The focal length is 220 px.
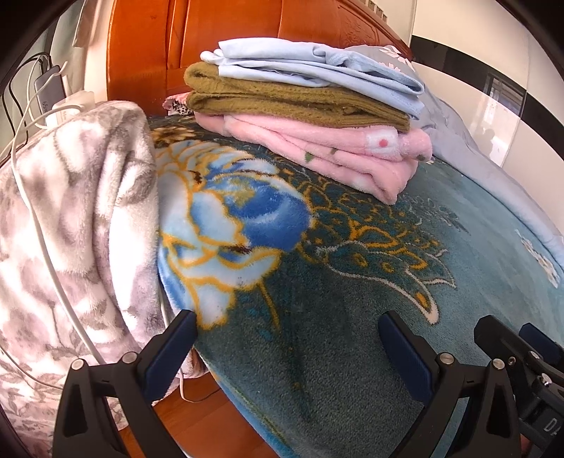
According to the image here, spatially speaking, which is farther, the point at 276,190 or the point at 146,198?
the point at 276,190

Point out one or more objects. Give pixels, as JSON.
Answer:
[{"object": "headboard", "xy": [225, 35]}]

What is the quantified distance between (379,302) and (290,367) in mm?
57

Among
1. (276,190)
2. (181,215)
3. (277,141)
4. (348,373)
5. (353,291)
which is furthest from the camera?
(277,141)

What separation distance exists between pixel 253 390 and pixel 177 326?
0.043 meters

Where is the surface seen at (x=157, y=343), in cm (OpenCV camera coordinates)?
(-5.2, 4.1, 7.1)

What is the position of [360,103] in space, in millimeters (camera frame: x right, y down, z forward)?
(66, -122, 150)

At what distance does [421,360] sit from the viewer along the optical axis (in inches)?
2.41

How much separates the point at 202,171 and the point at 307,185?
3.59 inches

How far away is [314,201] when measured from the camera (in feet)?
0.530

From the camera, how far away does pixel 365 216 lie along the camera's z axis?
15.9cm

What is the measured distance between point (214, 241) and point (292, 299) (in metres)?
0.056

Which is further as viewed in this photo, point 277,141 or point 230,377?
point 277,141

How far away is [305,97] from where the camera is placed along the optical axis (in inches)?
6.38

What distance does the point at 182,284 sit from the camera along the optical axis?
0.342 ft

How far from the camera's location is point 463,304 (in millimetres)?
102

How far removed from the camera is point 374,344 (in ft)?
0.292

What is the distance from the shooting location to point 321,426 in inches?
2.43
